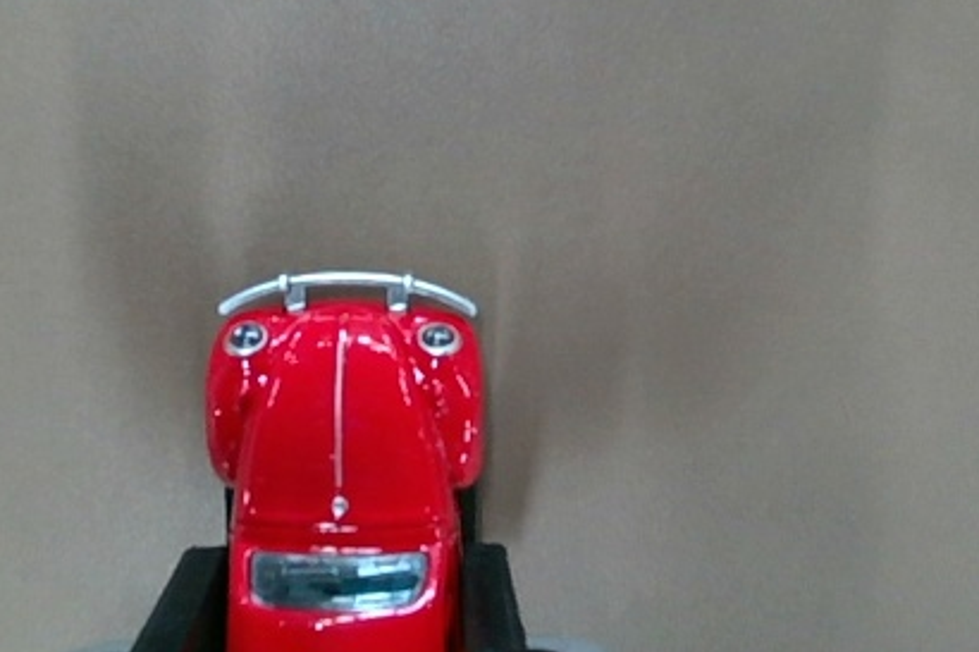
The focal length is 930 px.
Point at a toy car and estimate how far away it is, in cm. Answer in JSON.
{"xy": [340, 397], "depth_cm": 13.7}
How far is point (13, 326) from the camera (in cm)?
16.2
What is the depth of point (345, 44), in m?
0.155
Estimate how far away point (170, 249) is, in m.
0.160
